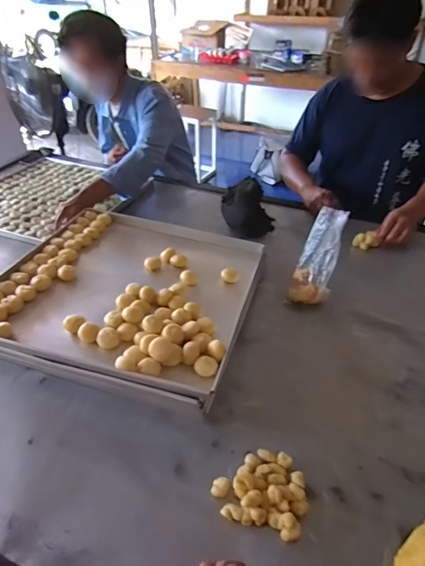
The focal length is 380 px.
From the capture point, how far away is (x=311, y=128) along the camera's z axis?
133.0cm

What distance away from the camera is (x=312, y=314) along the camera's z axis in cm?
87.7

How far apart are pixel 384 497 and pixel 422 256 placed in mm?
694

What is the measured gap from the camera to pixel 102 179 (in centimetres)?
112.1

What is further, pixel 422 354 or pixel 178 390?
pixel 422 354

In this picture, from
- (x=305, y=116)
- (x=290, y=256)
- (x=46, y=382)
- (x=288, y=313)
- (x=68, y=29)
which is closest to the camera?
(x=46, y=382)

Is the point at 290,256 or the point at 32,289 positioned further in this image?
the point at 290,256

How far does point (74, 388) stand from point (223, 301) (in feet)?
1.261

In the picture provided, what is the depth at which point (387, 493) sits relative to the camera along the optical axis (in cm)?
56.3

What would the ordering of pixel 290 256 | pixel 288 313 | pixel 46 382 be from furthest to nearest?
pixel 290 256
pixel 288 313
pixel 46 382

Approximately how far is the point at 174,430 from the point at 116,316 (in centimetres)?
23.2

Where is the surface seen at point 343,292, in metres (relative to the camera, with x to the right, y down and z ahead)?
(0.332, 0.024, 0.954)

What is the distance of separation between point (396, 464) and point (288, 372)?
0.227 m

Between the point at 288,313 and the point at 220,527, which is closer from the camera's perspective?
the point at 220,527

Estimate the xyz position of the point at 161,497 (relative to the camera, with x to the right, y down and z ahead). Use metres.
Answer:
(-0.077, 0.323, 0.568)

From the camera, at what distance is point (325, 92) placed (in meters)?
1.268

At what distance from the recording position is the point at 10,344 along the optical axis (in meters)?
0.615

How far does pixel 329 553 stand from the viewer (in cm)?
50.9

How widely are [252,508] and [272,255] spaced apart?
2.186 ft

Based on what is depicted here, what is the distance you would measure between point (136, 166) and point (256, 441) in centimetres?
91.1

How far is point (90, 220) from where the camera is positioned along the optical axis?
3.364 feet

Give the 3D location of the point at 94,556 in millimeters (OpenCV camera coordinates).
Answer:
(-159, 368, 507)

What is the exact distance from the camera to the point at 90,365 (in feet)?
2.004
